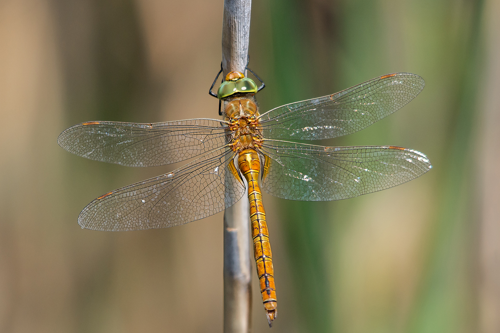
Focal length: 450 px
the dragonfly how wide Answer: I'd put it at 3.4 in.
